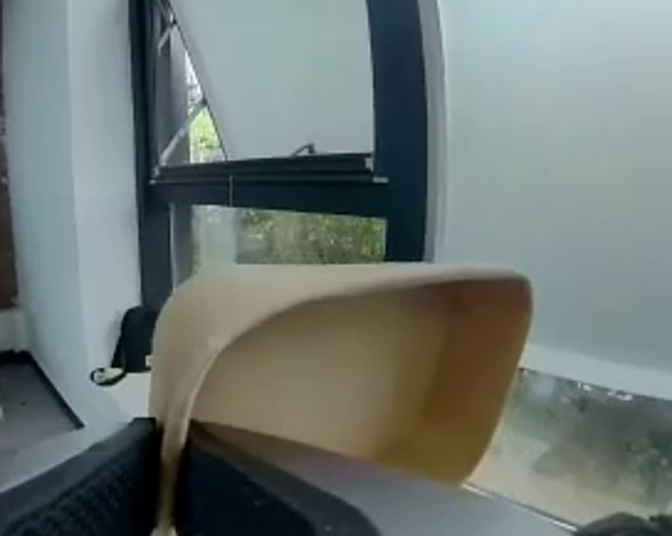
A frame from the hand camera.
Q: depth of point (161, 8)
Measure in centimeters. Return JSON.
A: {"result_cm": 103.6}
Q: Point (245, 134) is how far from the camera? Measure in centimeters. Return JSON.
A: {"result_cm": 127.4}
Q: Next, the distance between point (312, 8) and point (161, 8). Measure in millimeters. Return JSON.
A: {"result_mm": 590}
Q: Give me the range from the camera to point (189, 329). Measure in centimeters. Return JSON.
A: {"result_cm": 10.0}
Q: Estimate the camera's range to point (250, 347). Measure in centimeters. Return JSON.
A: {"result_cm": 13.8}
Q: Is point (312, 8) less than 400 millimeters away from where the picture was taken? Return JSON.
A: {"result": false}
